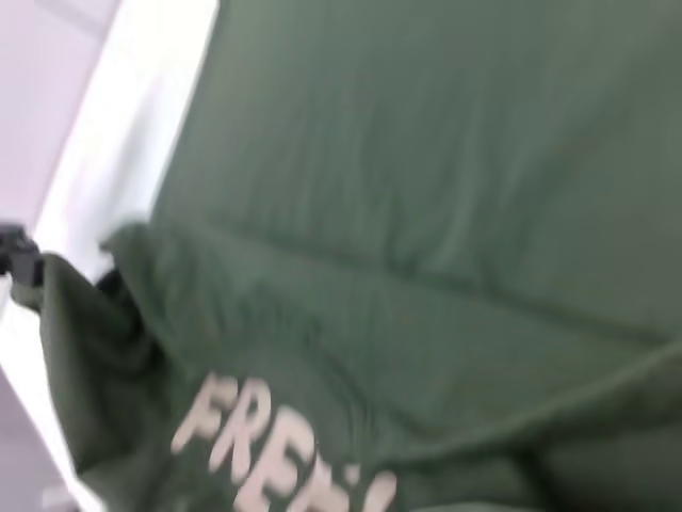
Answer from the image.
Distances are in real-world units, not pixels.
Q: What is the distance between the point at (344, 139) and the point at (595, 314), measured point to point?
A: about 196 millimetres
Q: closest to cam between the point at (344, 139) and the point at (659, 349)?
A: the point at (659, 349)
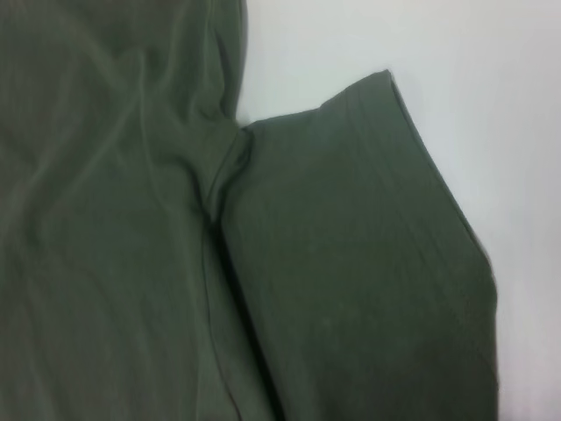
Q: What is the distance between the point at (480, 198) and the point at (414, 250), measured point to point?
A: about 34 millimetres
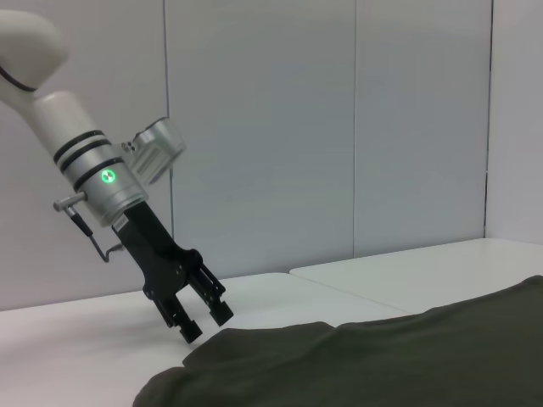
Q: What is the distance between the point at (503, 272) and the point at (527, 308), measured point to point?
A: about 238 millimetres
